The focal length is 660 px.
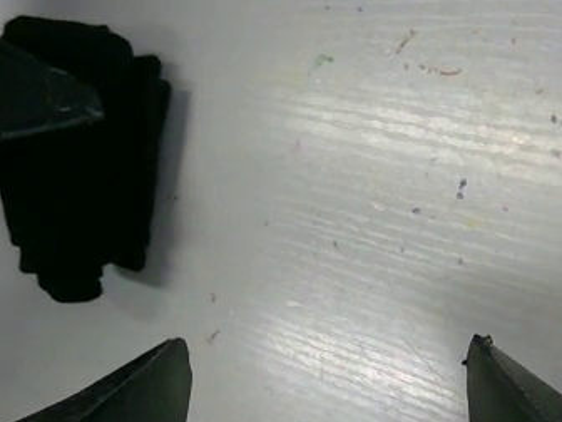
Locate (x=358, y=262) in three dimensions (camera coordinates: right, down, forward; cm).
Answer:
(2.6, 1.7, 21.5)

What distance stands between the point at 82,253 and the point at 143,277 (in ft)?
0.087

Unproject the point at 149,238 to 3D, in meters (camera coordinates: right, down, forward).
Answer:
(-0.051, 0.011, 0.268)

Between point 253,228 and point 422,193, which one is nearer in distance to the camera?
point 422,193

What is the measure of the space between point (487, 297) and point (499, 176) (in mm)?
36

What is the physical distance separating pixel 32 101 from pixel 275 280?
0.103 meters

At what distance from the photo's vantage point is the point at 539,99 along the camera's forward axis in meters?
0.187

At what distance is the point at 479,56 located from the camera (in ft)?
0.652

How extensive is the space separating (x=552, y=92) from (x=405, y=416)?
10.7 centimetres

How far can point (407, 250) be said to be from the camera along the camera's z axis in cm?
20.6

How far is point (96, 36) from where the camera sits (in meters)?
0.259

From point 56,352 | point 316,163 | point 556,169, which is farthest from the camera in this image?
point 56,352

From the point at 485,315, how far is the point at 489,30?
0.085 m

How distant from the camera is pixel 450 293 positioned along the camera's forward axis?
19.6 centimetres

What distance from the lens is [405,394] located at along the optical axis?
201 mm

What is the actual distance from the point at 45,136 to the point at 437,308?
158 millimetres

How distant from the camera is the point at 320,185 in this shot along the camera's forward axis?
0.227 m

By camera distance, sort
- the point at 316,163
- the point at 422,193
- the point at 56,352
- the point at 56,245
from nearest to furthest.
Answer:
the point at 422,193 < the point at 316,163 < the point at 56,245 < the point at 56,352

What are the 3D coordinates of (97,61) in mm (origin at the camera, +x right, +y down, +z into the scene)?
(-67, -55, 259)

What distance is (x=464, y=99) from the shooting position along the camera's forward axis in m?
0.200

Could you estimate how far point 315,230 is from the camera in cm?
22.6

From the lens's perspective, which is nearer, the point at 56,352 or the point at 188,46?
the point at 188,46

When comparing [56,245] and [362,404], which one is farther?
[56,245]
